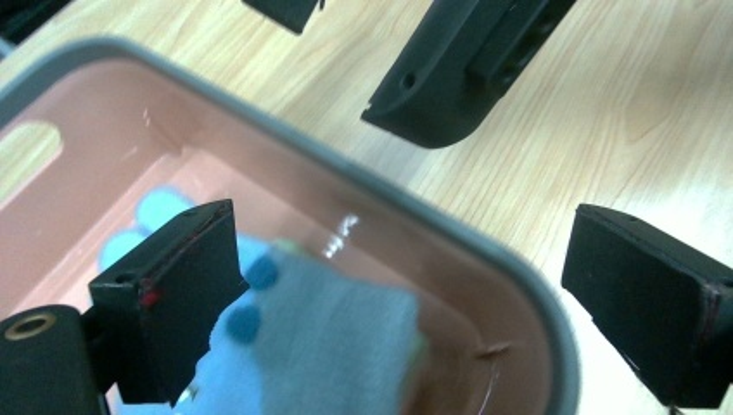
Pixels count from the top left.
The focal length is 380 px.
1. How far are point (x=706, y=70) and the glove @ (x=320, y=338) from each other?
about 289 millimetres
2. How far are point (x=669, y=227) and the wooden table @ (x=605, y=104) from each other?
about 85 millimetres
3. How far are point (x=395, y=253) and point (x=545, y=196) from each other?
about 101 millimetres
4. How far are point (x=256, y=376) and point (x=244, y=173) from each other?
about 141 millimetres
5. How far off is point (x=545, y=196) from whoever took this picture?
about 217 millimetres
